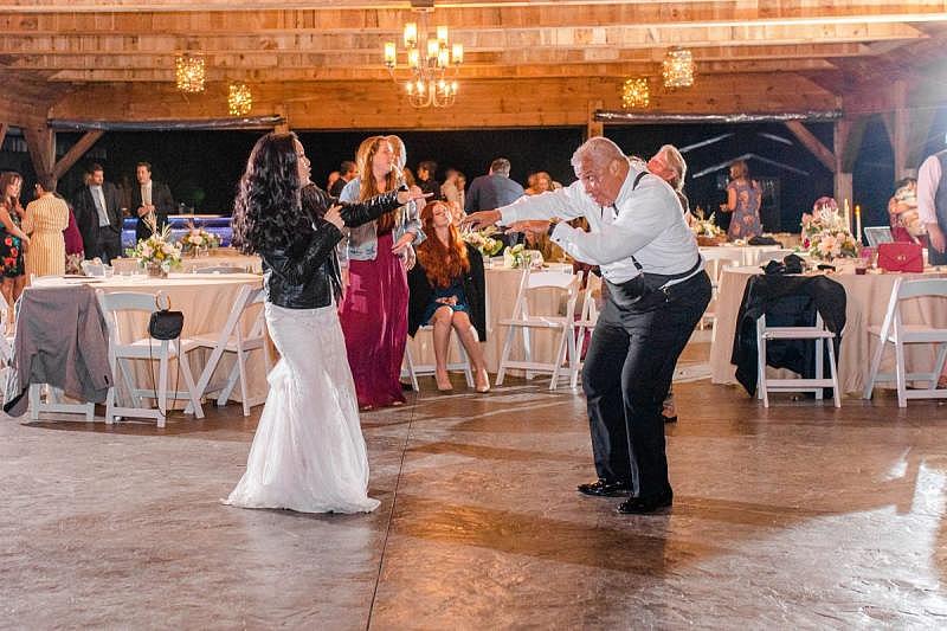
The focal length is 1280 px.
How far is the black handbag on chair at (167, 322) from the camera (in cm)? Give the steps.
Edge pixels: (148, 324), (183, 324)
True size: about 19.1 cm
Size in the image = 183 - 148 = 35 px
Depth = focal length * true size / size in the image = 1280 * 19.1 / 35 = 698.5 cm
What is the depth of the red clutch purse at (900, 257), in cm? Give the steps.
Edge pixels: (876, 258), (924, 258)
True size: about 29.7 cm
Size in the image = 924 - 876 = 48 px
Depth = focal length * true size / size in the image = 1280 * 29.7 / 48 = 792.0 cm
